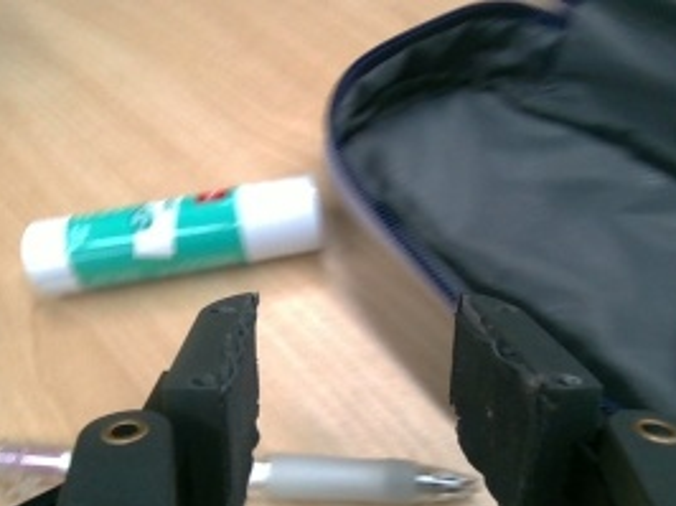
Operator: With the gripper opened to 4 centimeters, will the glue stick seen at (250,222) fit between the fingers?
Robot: yep
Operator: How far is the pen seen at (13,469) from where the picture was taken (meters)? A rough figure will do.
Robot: The pen seen at (13,469) sits about 0.16 meters away.
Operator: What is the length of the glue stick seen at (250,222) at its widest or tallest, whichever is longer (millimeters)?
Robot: It's 96 millimeters long.
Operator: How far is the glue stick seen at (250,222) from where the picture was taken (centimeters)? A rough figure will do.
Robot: The glue stick seen at (250,222) sits about 18 centimeters away.
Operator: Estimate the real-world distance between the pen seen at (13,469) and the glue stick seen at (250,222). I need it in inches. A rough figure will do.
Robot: Just about 4 inches.
